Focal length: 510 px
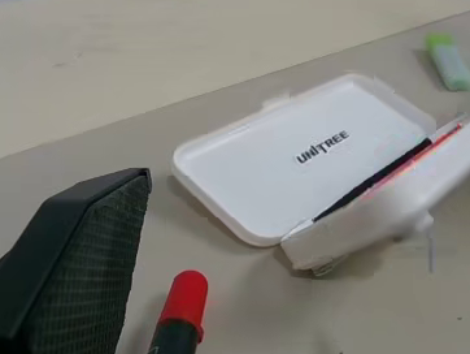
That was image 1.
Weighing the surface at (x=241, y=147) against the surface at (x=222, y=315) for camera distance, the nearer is the surface at (x=222, y=315).
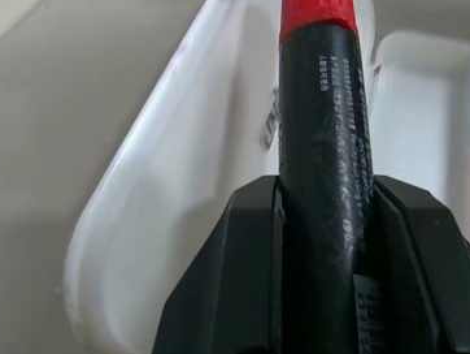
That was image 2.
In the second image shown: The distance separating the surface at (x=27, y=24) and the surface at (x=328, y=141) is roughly 266 mm.
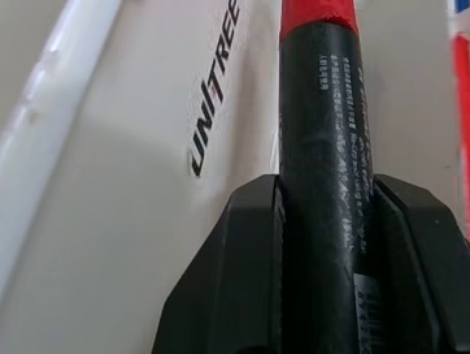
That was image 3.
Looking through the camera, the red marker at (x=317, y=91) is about 97 mm away.
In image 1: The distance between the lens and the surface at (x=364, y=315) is 226 mm.
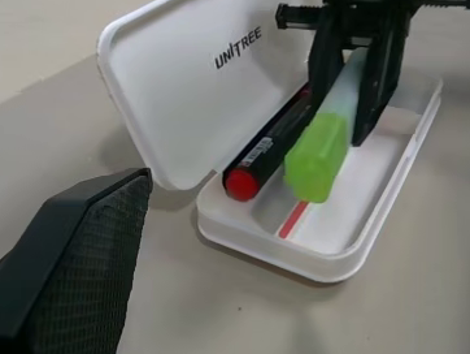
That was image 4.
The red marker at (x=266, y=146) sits 280 mm from the camera.
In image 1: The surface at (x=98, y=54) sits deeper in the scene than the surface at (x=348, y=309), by 269 mm.
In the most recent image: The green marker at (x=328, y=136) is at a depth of 225 mm.
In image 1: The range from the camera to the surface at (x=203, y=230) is 280 mm.
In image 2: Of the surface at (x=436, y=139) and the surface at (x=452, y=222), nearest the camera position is the surface at (x=452, y=222).
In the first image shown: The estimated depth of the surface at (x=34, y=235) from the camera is 72 mm.
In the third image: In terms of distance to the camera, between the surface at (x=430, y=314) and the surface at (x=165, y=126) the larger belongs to the surface at (x=165, y=126).
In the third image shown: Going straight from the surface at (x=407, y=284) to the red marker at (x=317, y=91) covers 43 mm.
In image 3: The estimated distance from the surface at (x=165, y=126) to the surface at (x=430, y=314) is 63 mm.
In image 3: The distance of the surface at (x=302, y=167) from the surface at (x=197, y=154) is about 32 mm.
